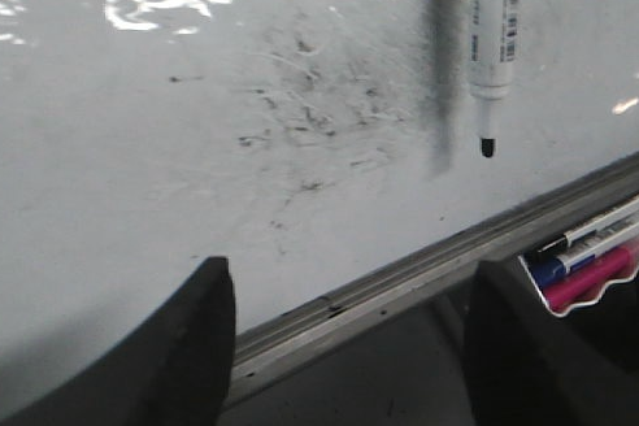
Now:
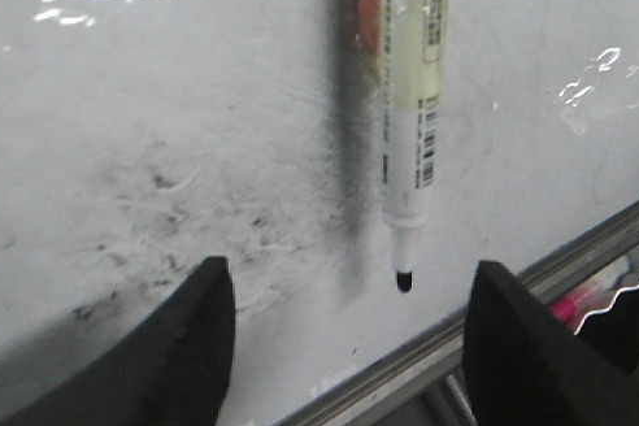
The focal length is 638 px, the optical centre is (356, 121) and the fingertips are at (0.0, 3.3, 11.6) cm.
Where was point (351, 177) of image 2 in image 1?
[442, 66]
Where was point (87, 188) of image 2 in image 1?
[253, 43]
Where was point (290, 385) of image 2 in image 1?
[390, 238]
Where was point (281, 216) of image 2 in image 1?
[387, 90]
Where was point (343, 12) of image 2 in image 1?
out of view
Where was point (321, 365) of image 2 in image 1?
[415, 226]
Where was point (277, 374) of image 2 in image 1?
[381, 227]
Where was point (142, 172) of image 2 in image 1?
[289, 36]
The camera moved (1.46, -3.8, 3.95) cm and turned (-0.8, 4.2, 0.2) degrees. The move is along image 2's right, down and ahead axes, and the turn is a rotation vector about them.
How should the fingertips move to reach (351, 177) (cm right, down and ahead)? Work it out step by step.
In image 1: (442, 66)
Lens distortion: small
Corrected for the turn = (442, 66) rotated by (0.8, -4.2, -0.2) degrees = (395, 57)
Parallax in y = 57 − 177 = -120 px
Pixels from centre = 57 − 121 = -64 px
Depth = (focal length × move down − pixels from centre × move ahead) ÷ parallax = (638 × (-3.8) − (-64) × 3.95) ÷ (-120) = (-2424.4 − (-252.8)) ÷ (-120) = -2171.6 ÷ (-120) = 18.1 cm
Right of the camera = (x − centre x) × depth ÷ focal length = (351 − 356) × 18.1 ÷ 638 = -0.1 cm
Down from the camera = (y − centre y) × depth ÷ focal length = (177 − 121) × 18.1 ÷ 638 = 1.6 cm
Offset = (right, down, depth) − fingertips = (-0.1, 1.6, 18.1) − (0.0, 3.3, 11.6) = (-0.1, -1.7, 6.5) cm
Between the fingers? no
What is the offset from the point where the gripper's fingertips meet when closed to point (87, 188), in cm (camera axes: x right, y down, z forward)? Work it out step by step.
In image 1: (253, 43)
Lens distortion: small
Corrected for the turn = (253, 43) rotated by (0.8, -4.2, -0.2) degrees = (204, 33)
Parallax in y = 33 − 188 = -155 px
Pixels from centre = 33 − 121 = -88 px
Depth = (focal length × move down − pixels from centre × move ahead) ÷ parallax = (638 × (-3.8) − (-88) × 3.95) ÷ (-155) = (-2424.4 − (-347.6)) ÷ (-155) = -2076.8 ÷ (-155) = 13.4 cm
Right of the camera = (x − centre x) × depth ÷ focal length = (87 − 356) × 13.4 ÷ 638 = -5.6 cm
Down from the camera = (y − centre y) × depth ÷ focal length = (188 − 121) × 13.4 ÷ 638 = 1.4 cm
Offset = (right, down, depth) − fingertips = (-5.6, 1.4, 13.4) − (0.0, 3.3, 11.6) = (-5.6, -1.9, 1.8) cm
Between the fingers? no
